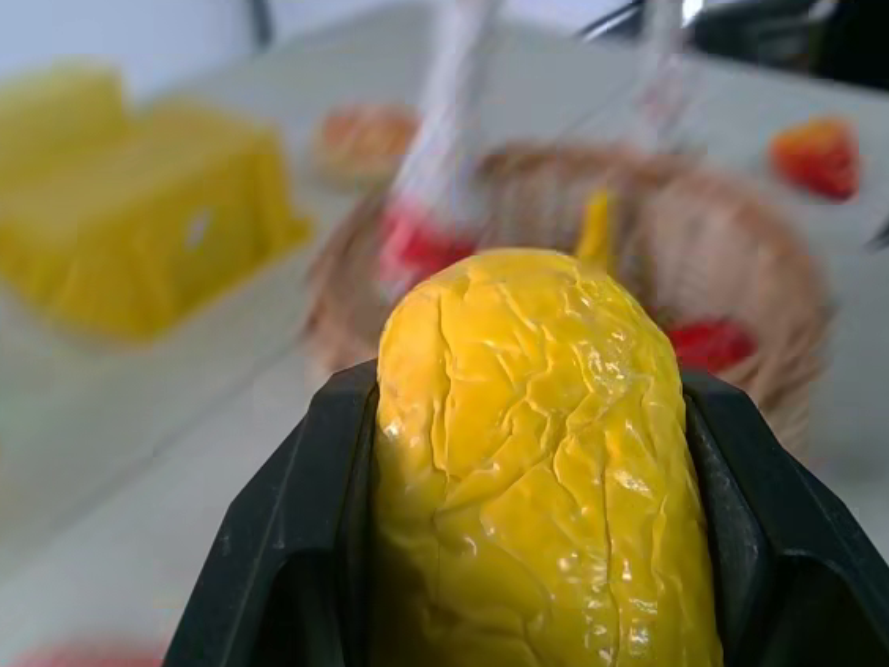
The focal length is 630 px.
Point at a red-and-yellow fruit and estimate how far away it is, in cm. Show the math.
Location: (817, 153)
Edges: (813, 120), (813, 194)
Span in the image = 194 - 120 = 74 px
True span ~ 5.6 cm
Depth = focal length * true span / span in the image = 630 * 5.6 / 74 = 47.7 cm
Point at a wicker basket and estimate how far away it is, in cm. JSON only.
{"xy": [738, 292], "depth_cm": 26.4}
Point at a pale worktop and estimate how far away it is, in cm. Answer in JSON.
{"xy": [155, 475], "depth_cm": 28.5}
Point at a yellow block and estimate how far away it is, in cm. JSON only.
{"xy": [141, 215], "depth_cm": 32.5}
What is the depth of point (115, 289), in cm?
32.8
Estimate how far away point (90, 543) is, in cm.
26.0
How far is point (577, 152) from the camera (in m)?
0.309
